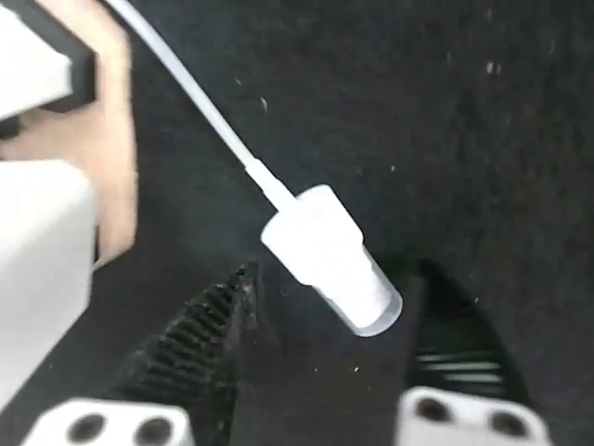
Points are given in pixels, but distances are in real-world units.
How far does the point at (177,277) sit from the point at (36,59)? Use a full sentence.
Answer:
The real-world distance between the point at (36,59) and the point at (177,277) is approximately 7.4 cm.
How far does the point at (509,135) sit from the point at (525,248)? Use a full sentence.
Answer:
The real-world distance between the point at (525,248) and the point at (509,135) is approximately 3.8 cm.
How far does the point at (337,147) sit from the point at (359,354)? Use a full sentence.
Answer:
The real-world distance between the point at (359,354) and the point at (337,147) is approximately 7.9 cm.
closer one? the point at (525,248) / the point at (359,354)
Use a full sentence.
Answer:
Of the point at (525,248) and the point at (359,354), the one in front from the camera's view is the point at (525,248).
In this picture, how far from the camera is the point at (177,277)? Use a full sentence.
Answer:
Relative to the camera, the point at (177,277) sits at a depth of 14.2 cm.
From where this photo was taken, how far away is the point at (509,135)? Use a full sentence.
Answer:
Seen from the camera, the point at (509,135) lies at a depth of 11.6 cm.
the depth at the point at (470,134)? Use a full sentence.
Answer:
The z-distance from the camera to the point at (470,134) is 11.6 cm.
